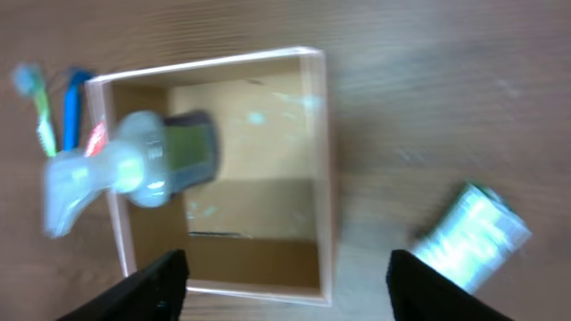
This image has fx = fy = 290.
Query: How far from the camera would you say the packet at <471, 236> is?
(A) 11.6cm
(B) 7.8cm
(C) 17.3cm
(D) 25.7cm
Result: D
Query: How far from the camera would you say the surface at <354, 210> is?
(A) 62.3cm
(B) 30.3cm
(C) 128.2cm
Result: B
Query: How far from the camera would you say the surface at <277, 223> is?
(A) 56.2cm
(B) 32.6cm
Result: B
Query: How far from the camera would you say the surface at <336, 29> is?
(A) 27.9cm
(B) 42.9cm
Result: A
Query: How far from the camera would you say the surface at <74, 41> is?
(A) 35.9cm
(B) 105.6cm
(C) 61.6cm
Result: A
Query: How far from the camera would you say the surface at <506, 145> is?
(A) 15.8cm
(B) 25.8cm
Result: B
